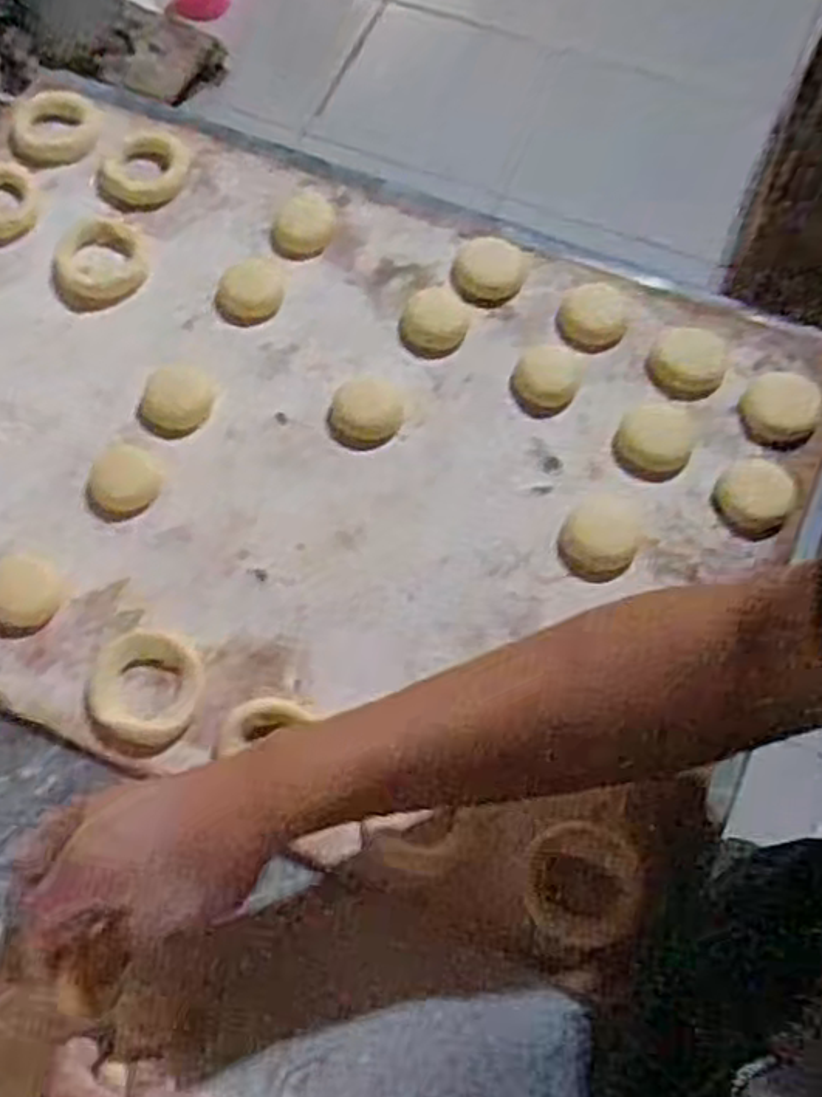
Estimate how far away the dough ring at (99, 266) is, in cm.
68.3
